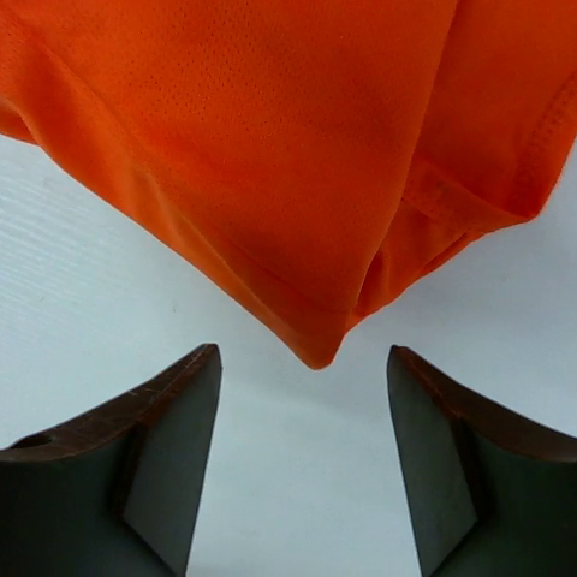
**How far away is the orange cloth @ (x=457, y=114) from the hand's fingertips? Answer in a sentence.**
The gap between the jaw tips and the orange cloth @ (x=457, y=114) is about 3 in.

